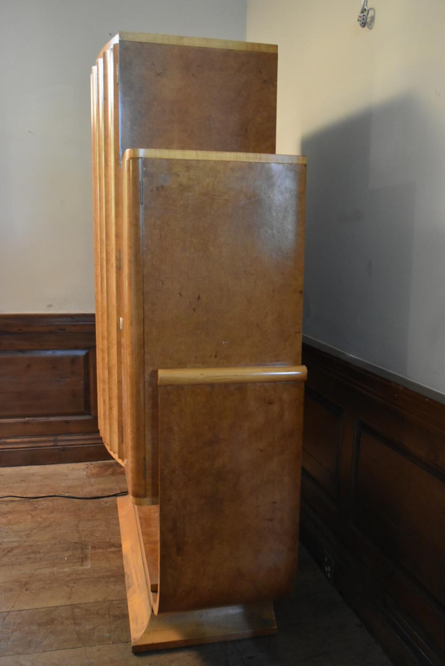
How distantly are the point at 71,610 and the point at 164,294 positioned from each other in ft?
3.72

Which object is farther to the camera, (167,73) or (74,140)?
(74,140)

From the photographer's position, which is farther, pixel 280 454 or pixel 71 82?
pixel 71 82

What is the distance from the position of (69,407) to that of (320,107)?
1.96 m

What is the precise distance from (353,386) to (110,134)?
108 centimetres

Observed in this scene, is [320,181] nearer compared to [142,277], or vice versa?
[142,277]

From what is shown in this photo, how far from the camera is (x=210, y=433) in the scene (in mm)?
1456

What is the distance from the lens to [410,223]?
156 centimetres

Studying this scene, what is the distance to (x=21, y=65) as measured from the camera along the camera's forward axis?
9.07ft

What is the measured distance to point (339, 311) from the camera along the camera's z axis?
79.3 inches

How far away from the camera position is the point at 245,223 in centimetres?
142

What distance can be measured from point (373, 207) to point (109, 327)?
3.05 feet

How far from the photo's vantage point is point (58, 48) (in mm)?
2781

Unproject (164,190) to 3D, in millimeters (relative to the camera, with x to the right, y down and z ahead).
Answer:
(-140, -343, 1354)

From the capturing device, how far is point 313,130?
2.19 metres

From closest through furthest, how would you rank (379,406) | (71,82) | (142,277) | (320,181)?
(142,277) < (379,406) < (320,181) < (71,82)

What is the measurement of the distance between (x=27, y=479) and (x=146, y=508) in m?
0.91

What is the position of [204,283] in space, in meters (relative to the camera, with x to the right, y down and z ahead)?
(-0.05, -0.12, 1.42)

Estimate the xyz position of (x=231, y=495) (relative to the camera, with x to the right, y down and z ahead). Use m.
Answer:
(0.02, 0.43, 1.50)

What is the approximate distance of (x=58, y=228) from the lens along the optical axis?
2.91 metres

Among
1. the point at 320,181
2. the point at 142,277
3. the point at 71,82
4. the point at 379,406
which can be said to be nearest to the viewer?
the point at 142,277

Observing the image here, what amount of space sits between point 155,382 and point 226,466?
0.97 ft

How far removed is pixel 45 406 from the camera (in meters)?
3.02
